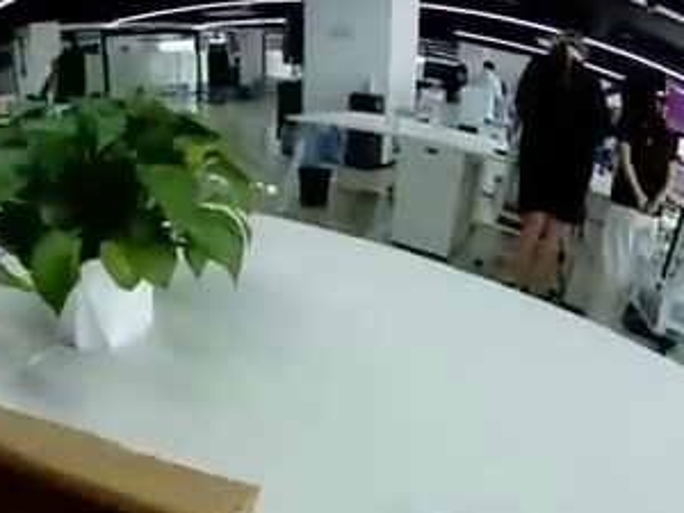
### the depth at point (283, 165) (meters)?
4.446 m.

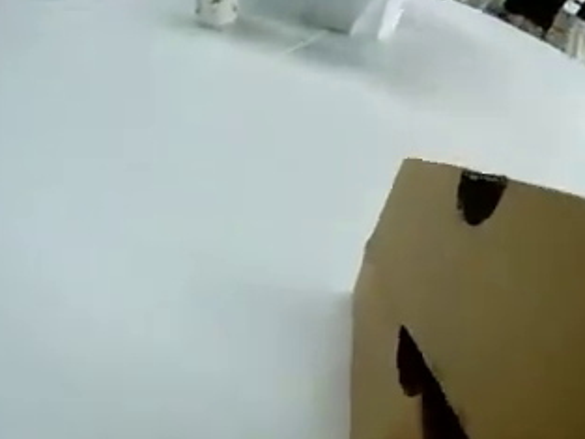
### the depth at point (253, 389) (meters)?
0.169 m.

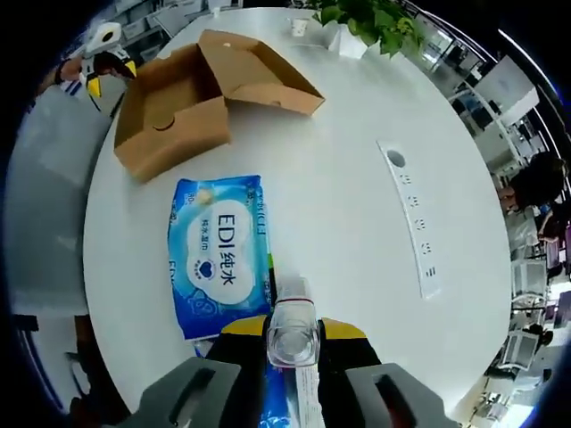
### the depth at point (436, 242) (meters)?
0.270 m.

